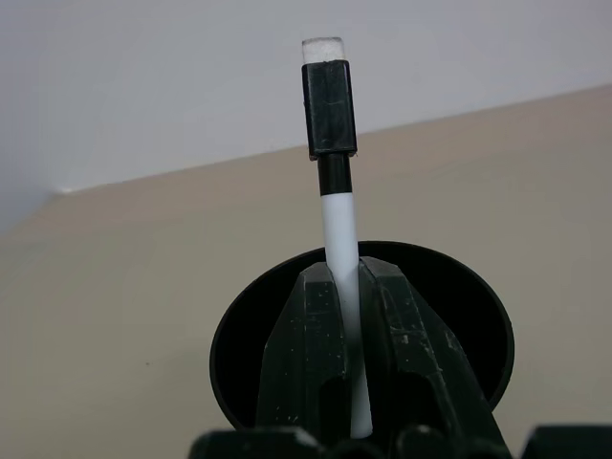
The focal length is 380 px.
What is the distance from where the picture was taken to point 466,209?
368mm

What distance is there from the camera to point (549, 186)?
0.376m

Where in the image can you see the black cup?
(233, 329)

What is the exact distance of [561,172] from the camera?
0.395 meters

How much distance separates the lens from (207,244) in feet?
1.329

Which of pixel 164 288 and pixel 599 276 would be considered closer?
pixel 599 276

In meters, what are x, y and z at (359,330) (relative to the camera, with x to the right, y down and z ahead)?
(0.012, 0.023, 0.089)

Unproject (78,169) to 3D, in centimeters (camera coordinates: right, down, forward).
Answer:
(-41.8, -11.3, 68.9)

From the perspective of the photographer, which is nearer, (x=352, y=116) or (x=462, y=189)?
(x=352, y=116)

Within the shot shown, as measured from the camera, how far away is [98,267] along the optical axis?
0.412 meters

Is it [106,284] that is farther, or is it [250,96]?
[250,96]

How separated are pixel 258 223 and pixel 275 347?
362mm

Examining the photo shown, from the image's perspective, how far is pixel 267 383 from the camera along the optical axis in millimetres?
61

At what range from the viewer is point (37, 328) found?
336 millimetres

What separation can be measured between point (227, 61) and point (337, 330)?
0.618 meters

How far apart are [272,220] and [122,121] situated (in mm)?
397

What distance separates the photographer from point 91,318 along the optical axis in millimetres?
331
